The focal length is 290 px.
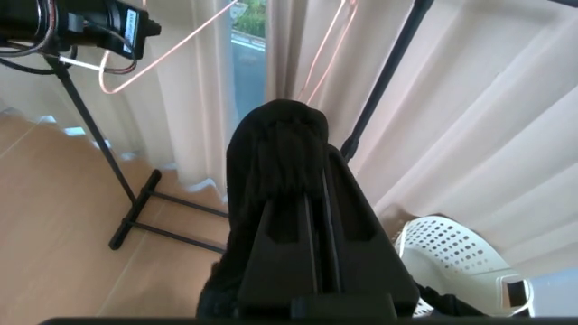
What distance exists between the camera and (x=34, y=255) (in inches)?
45.89

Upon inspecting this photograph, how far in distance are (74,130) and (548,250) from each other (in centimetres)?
215.8

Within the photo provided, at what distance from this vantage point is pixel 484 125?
759 mm

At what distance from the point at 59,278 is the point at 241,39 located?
115.8 centimetres

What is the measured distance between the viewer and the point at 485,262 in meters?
1.131

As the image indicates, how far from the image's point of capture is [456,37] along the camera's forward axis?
618 millimetres

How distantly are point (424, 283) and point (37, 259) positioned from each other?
160.9 cm

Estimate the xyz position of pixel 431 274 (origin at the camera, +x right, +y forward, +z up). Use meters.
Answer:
(0.639, 1.309, -0.502)

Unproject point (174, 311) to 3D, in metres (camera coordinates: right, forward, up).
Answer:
(-0.439, 1.129, -0.574)

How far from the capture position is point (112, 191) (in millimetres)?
1373

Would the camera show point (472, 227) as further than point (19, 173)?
No

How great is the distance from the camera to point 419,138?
83.4cm

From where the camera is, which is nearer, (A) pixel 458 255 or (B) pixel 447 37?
(B) pixel 447 37

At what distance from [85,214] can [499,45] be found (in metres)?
1.567

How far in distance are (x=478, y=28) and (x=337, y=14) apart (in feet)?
0.924

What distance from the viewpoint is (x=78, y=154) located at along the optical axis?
1.460 m

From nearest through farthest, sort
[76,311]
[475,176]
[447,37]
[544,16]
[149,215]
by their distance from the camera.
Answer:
[544,16], [447,37], [475,176], [76,311], [149,215]

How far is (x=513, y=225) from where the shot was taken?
103.6 cm

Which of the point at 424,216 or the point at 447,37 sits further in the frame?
the point at 424,216

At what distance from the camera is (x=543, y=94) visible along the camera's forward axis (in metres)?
0.629

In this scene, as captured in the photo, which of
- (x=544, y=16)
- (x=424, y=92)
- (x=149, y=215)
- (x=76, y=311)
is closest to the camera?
(x=544, y=16)

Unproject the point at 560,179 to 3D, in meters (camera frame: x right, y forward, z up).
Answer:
(0.743, 0.799, -0.046)

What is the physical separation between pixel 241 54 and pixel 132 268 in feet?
3.209
